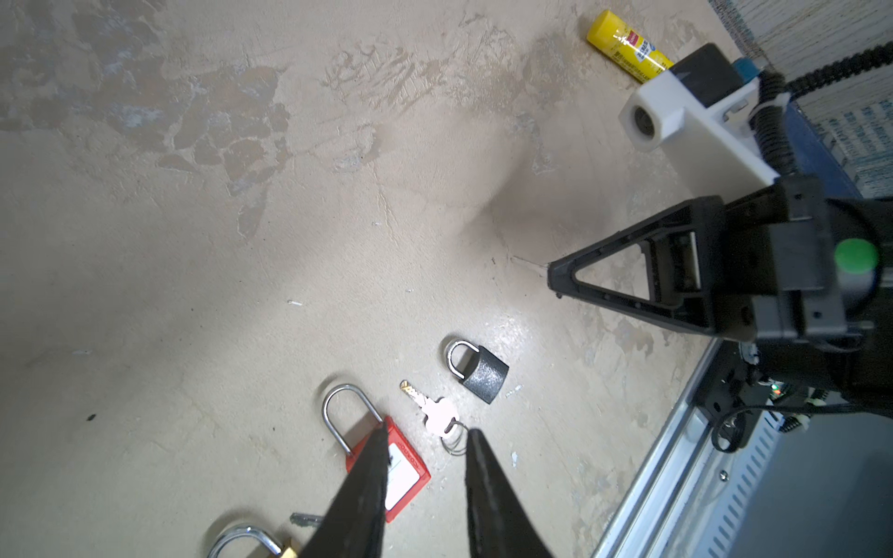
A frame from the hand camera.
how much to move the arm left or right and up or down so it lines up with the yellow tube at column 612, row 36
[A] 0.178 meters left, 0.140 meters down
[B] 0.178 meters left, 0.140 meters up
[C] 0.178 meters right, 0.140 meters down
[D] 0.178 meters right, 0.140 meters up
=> D
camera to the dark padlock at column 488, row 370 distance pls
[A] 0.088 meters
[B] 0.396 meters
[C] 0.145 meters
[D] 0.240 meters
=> D
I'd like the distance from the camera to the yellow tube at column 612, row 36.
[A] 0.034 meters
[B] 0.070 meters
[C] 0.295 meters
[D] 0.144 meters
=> C
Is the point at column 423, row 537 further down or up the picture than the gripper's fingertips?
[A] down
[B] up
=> A
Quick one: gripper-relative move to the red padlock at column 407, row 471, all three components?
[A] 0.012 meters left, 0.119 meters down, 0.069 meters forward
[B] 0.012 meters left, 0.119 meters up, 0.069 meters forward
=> A
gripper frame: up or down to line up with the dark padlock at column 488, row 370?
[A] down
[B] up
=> A
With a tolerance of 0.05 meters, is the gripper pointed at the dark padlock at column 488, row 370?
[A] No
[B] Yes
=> A
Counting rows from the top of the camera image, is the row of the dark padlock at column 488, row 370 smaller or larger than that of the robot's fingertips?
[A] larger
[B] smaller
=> B
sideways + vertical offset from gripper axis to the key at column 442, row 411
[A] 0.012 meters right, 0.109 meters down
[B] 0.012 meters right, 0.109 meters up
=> A
